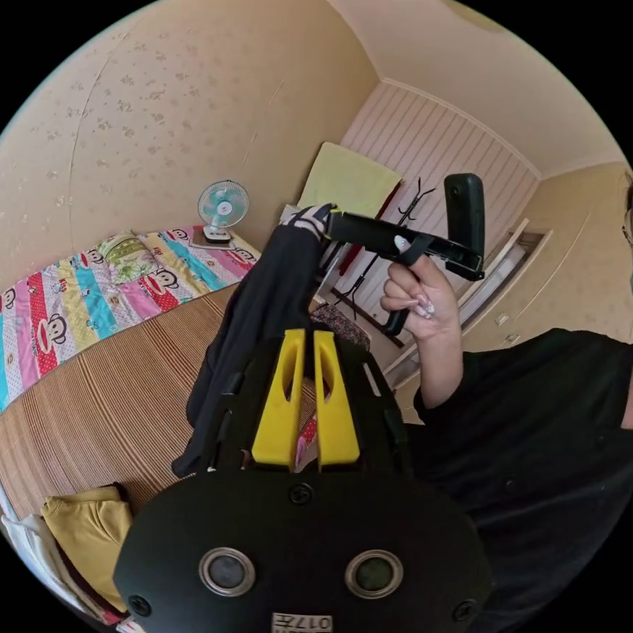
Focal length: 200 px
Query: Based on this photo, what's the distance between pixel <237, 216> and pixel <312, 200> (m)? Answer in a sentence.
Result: I get 1.35 metres.
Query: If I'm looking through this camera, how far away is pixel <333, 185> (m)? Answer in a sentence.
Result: The depth is 2.38 metres.
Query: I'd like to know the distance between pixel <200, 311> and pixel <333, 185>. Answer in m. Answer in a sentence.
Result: I get 2.31 metres.
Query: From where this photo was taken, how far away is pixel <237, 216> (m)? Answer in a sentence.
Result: It's roughly 1.59 metres from the lens.
